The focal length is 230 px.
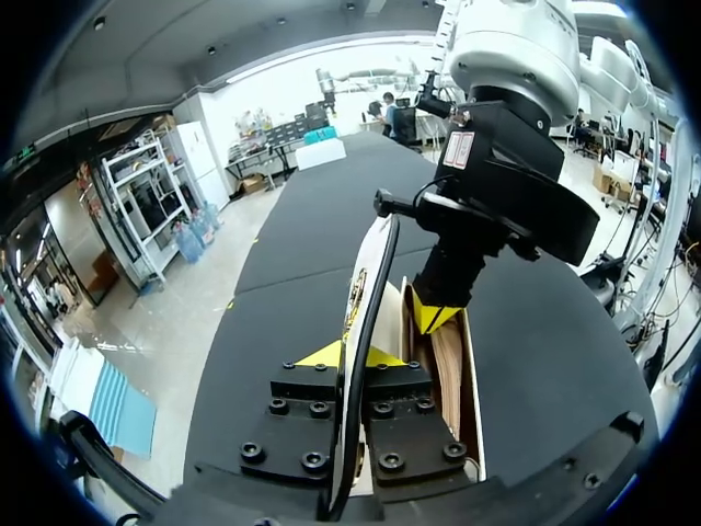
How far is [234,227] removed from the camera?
323.7 centimetres

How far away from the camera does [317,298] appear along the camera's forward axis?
0.422 metres

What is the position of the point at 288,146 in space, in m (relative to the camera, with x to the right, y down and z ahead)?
(-1.353, -2.518, 4.531)

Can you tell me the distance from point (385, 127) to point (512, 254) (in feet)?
14.950

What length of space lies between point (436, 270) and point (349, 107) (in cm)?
560.9

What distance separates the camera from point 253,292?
0.481 metres

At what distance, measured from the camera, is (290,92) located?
13.251ft

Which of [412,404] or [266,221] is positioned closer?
[412,404]

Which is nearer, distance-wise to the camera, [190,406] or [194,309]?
[190,406]

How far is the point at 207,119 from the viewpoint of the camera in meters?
3.604

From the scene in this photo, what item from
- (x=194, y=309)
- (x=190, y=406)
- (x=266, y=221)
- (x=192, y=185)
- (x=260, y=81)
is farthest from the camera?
(x=260, y=81)

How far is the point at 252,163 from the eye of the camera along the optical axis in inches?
181.68

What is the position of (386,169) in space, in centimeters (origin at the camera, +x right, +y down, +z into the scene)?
(16.0, -40.9, 97.1)

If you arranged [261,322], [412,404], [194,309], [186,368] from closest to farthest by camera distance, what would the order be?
[412,404] < [261,322] < [186,368] < [194,309]

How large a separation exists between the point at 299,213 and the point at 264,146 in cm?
468.6

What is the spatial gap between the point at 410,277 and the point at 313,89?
536.2 centimetres

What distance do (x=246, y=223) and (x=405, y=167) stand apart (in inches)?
115.09

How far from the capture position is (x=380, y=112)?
4.309m

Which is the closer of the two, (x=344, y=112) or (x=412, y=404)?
(x=412, y=404)

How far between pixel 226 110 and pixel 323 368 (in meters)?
5.950

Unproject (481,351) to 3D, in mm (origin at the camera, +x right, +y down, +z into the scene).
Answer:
(177, 122, 260)

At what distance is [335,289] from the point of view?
428mm

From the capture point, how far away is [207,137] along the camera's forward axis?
12.383ft
